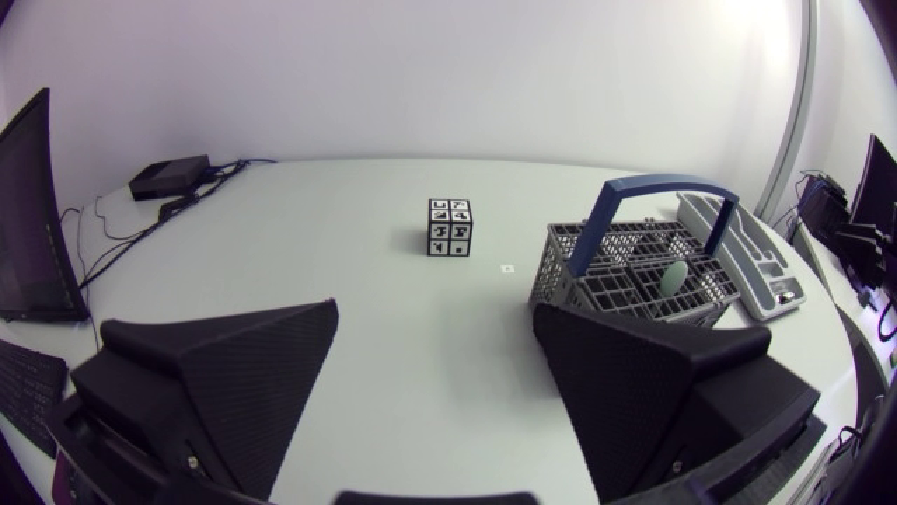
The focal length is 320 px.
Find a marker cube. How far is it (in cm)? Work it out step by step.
Position in the image: (449, 227)
Endpoints: (449, 255), (451, 199)
Apparent size = √((451 − 449)² + (255 − 199)²) = 56 px
Physical size ≈ 8.1 cm
Distance = focal length × physical size ÷ apparent size = 320 × 8.1 ÷ 56 = 46.3 cm
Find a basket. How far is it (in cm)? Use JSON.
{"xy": [631, 274], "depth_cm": 26.7}
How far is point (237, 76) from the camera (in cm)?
58.6
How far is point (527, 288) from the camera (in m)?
0.411
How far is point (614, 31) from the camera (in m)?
0.558
